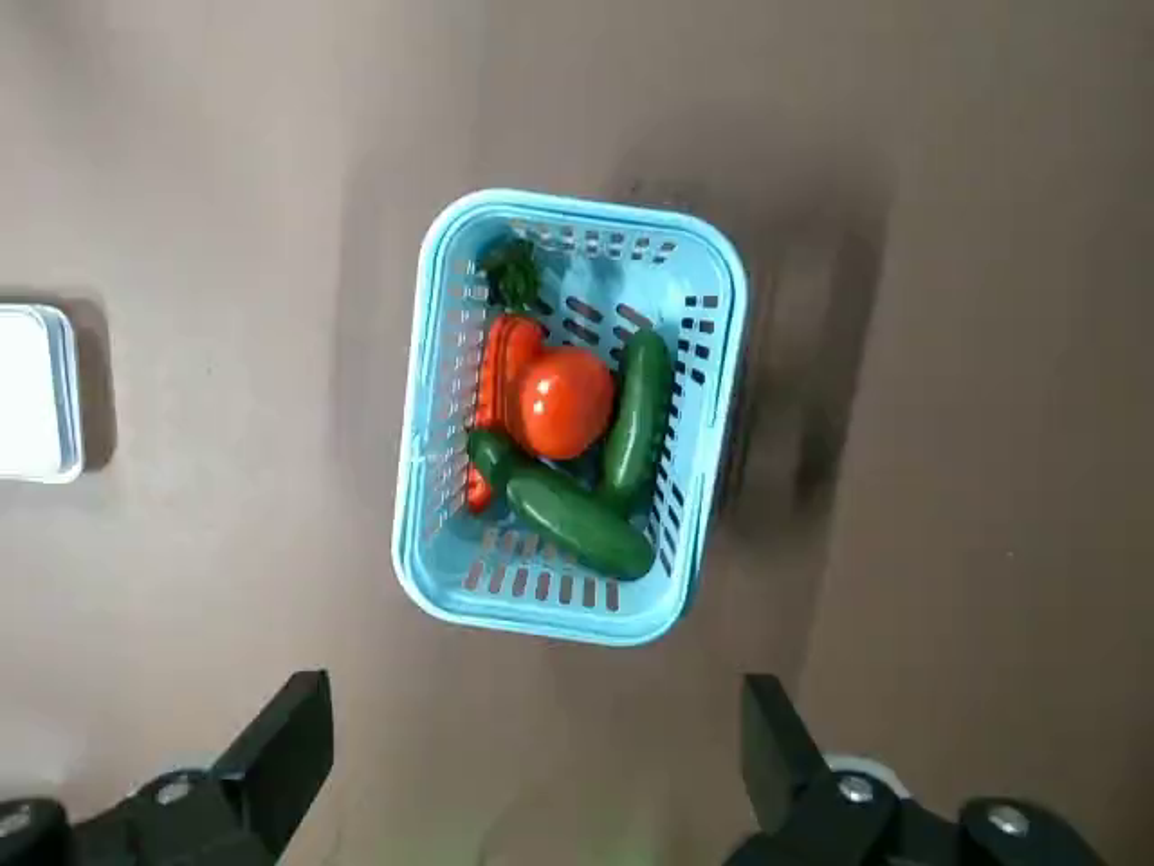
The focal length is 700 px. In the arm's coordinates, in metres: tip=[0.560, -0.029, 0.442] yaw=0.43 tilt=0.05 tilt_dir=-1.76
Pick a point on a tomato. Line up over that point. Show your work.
Tomato: at (565, 401)
Spot straight below the gripper: (585, 429)
Offset right in the picture: about -0.014 m
Offset up in the picture: about 0.023 m
Picture right, in the arm's axes = (cos(yaw), sin(yaw)) = (cos(0.43), sin(0.43)) = (0.909, 0.417)
Picture up, in the arm's axes = (-sin(yaw), cos(yaw)) = (-0.417, 0.909)
Move = offset right * picture right + offset up * picture up = -0.014 * (0.909, 0.417) + 0.023 * (-0.417, 0.909) = (-0.022, 0.015) m
Target = tip + move = (0.560, -0.029) + (-0.022, 0.015) = (0.538, -0.014) m
Length of the move = sqrt((-0.022)^2 + 0.015^2) = 0.027 m
Lined up already (within 0.02 m)? 0.027 >= 0.02, so no
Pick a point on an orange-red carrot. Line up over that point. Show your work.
Orange-red carrot: at (498, 381)
Spot straight below the gripper: (585, 429)
Offset right in the picture: about -0.067 m
Offset up in the picture: about 0.034 m
Picture right, in the arm's axes = (cos(yaw), sin(yaw)) = (cos(0.43), sin(0.43)) = (0.909, 0.417)
Picture up, in the arm's axes = (-sin(yaw), cos(yaw)) = (-0.417, 0.909)
Move = offset right * picture right + offset up * picture up = -0.067 * (0.909, 0.417) + 0.034 * (-0.417, 0.909) = (-0.075, 0.003) m
Target = tip + move = (0.560, -0.029) + (-0.075, 0.003) = (0.485, -0.026) m
Length of the move = sqrt((-0.075)^2 + 0.003^2) = 0.075 m
Lined up already (within 0.02 m)? 0.075 >= 0.02, so no
